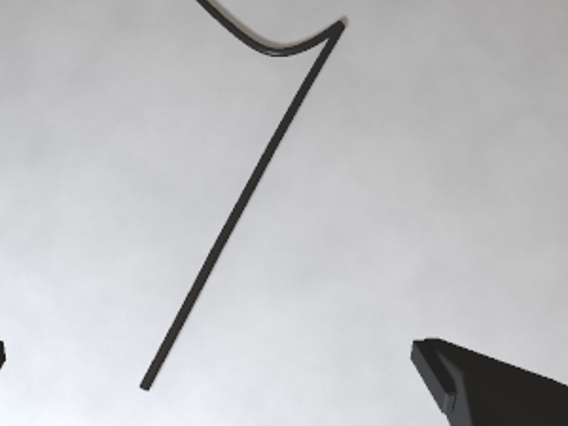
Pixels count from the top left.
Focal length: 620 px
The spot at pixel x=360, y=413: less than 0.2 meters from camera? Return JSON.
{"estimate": false}
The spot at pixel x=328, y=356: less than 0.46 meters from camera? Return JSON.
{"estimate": true}
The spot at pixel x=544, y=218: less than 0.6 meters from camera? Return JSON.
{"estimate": true}
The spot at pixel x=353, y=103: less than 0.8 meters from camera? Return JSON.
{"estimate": true}
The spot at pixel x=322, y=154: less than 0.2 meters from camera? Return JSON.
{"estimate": false}
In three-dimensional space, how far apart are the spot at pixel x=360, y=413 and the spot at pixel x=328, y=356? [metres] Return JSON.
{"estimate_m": 0.038}
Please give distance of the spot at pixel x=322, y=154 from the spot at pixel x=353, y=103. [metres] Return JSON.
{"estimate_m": 0.042}
